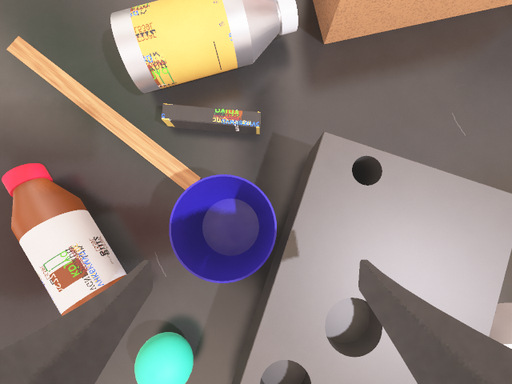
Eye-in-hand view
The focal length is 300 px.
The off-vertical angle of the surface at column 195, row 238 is 18°.
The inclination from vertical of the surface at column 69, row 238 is 53°.
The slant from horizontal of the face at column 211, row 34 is 36°.
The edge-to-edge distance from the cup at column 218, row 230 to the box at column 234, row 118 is 4.9 centimeters.
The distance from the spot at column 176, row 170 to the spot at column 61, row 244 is 10.0 centimeters.
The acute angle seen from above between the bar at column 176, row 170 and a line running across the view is 38°.
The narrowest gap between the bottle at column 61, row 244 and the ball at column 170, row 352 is 3.7 centimeters.
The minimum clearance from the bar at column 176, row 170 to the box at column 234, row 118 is 1.8 centimeters.
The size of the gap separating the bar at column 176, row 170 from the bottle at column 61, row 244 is 5.6 centimeters.
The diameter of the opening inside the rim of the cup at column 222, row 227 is 7.0 centimeters.
